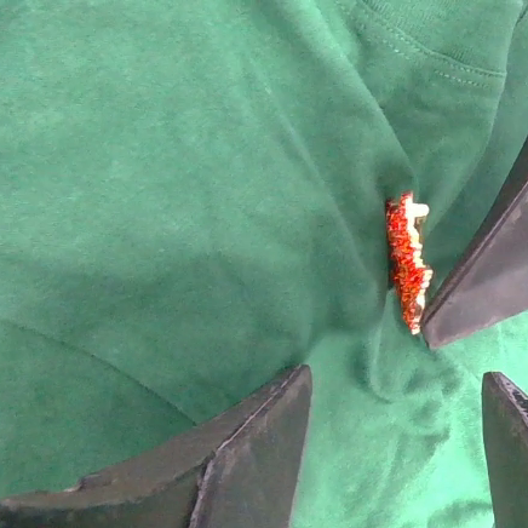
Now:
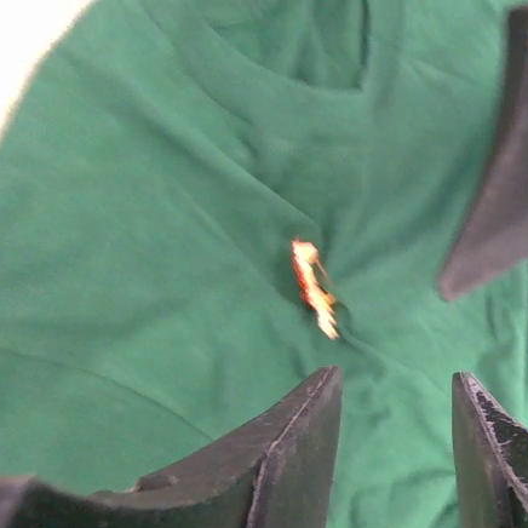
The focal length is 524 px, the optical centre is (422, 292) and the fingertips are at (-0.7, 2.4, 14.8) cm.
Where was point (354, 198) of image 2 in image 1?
[469, 149]
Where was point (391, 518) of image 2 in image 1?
out of view
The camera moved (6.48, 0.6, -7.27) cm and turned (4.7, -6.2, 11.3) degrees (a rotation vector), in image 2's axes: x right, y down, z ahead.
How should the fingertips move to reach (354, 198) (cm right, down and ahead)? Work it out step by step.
Match in image 1: (469, 149)
Lens distortion: small
Without the rotation = (469, 149) rotated by (-4.7, 6.2, -11.3) degrees = (500, 181)
Disparity in x = 500 - 354 = 146 px
Pixels from centre = 500 - 422 = 78 px
Depth = (focal length × move right - pixels from centre × move ahead) / disparity = (524 × 6.48 - 78 × (-7.27)) / 146 = (3395.52 - (-567.06)) / 146 = 3962.58 / 146 = 27.1 cm
Right of the camera = (x - centre x) × depth / focal length = (354 - 422) × 27.1 / 524 = -3.5 cm
Down from the camera = (y - centre y) × depth / focal length = (198 - 292) × 27.1 / 524 = -4.9 cm
Offset = (right, down, depth) - fingertips = (-3.5, -4.9, 27.1) - (-0.7, 2.4, 14.8) = (-2.8, -7.3, 12.3) cm
Between the fingers? no
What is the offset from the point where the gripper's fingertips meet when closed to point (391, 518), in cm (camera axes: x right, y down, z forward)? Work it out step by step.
Match in image 1: out of view, so can't triangulate
Depth by eye ≈ 27.5 cm
Right of the camera = (x - centre x) × depth / focal length = (391 - 422) × 27.5 / 524 = -1.6 cm
Down from the camera = (y - centre y) × depth / focal length = (518 - 292) × 27.5 / 524 = 11.9 cm
Offset = (right, down, depth) - fingertips = (-1.6, 11.9, 27.5) - (-0.7, 2.4, 14.8) = (-0.9, 9.5, 12.7) cm
Between the fingers? no
